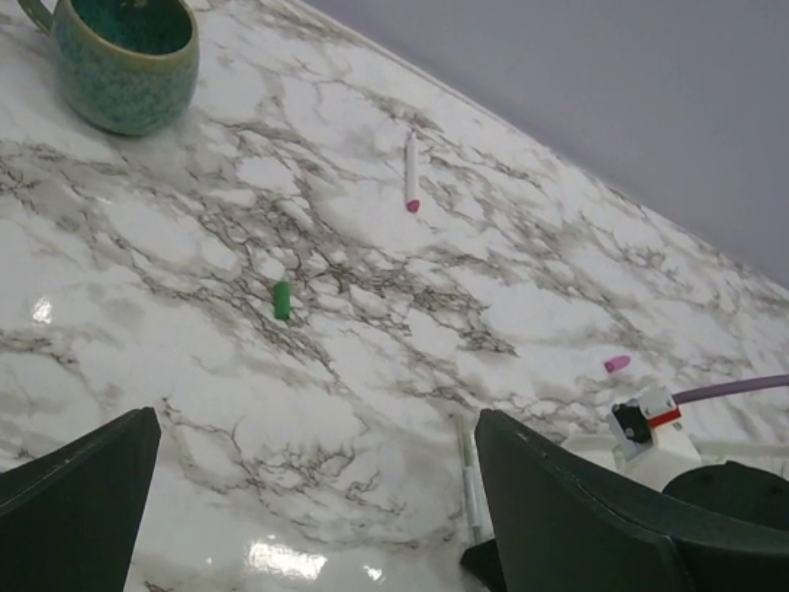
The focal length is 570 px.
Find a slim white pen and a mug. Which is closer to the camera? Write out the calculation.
Slim white pen: pixel (412, 187), depth ≈ 58.4 cm
Mug: pixel (125, 54), depth ≈ 38.9 cm
Compare the depths: 38.9 < 58.4
Answer: mug
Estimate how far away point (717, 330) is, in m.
0.736
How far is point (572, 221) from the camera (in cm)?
68.8
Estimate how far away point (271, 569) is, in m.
0.380
